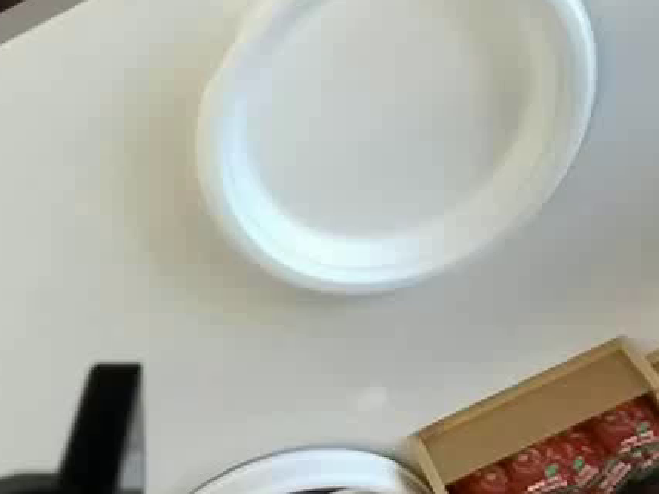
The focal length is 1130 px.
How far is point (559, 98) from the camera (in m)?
0.628
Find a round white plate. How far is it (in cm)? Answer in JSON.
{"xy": [403, 86], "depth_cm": 61.0}
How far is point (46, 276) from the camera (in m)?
0.634
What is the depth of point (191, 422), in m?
0.718
